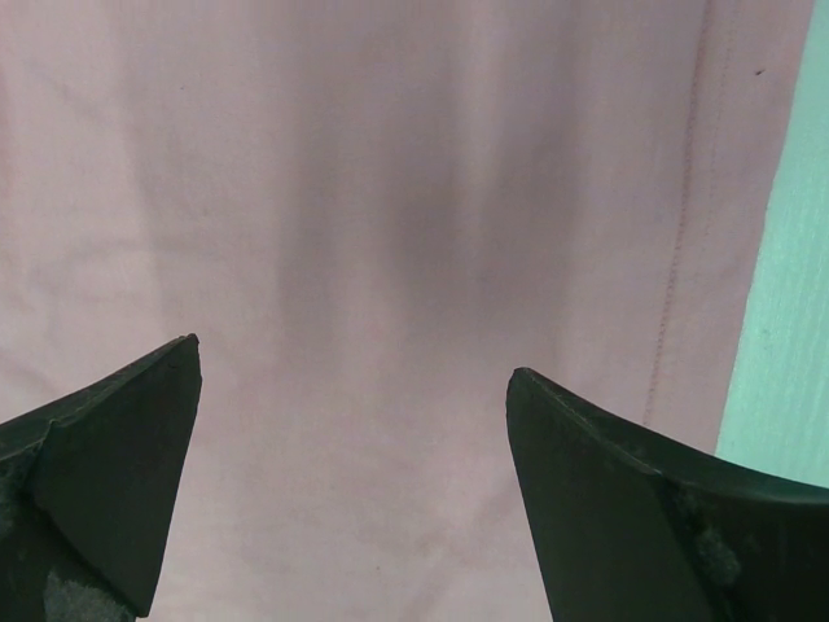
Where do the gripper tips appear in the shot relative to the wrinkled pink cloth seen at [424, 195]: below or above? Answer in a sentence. The gripper tips appear below the wrinkled pink cloth seen at [424, 195] in the shot.
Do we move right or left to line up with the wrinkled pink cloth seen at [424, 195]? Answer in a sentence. The lateral correction needed for the wrinkled pink cloth seen at [424, 195] is to the right.
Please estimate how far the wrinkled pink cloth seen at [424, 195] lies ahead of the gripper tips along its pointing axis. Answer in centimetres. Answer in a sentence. For the fingertips to be even with the wrinkled pink cloth seen at [424, 195], the arm must advance 6.5 cm.
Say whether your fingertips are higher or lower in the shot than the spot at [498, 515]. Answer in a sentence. In the shot, the fingertips appear higher than the spot at [498, 515].
